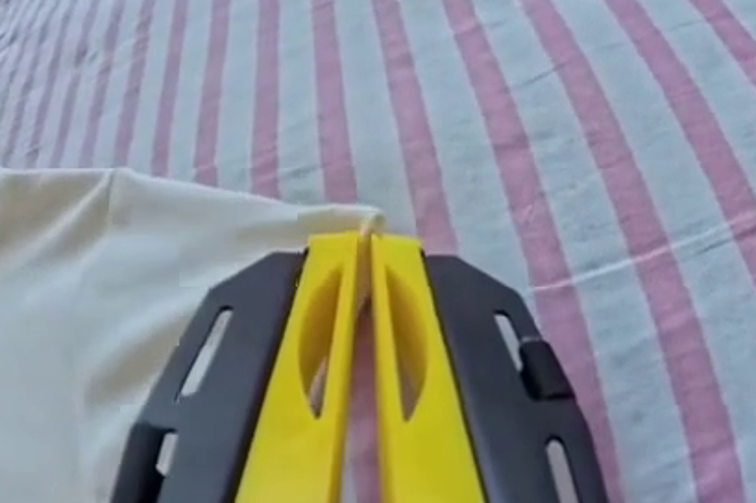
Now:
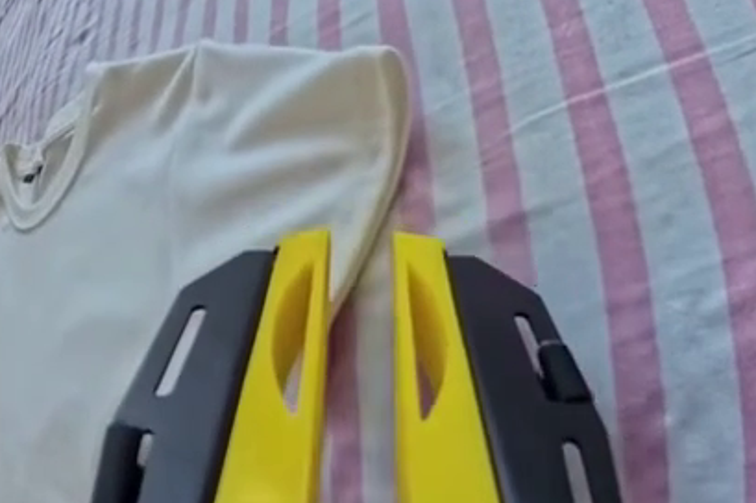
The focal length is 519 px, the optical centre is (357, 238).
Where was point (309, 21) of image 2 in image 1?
[242, 163]
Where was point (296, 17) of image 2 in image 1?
[226, 157]
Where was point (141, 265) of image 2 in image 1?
[37, 414]
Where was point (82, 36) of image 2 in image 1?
out of view
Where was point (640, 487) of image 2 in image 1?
out of view
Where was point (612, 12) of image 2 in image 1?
[576, 196]
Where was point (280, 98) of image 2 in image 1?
[209, 254]
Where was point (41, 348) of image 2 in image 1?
out of view
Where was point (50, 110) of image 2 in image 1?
out of view
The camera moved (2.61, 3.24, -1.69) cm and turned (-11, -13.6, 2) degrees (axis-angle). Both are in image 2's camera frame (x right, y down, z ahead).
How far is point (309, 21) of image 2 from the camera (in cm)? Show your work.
Same point in image 1: (242, 163)
Lens distortion: too large to triangulate
Depth by eye ≈ 26.9 cm
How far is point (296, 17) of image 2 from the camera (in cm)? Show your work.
Same point in image 1: (226, 157)
Lens distortion: too large to triangulate
Depth by eye ≈ 27.8 cm
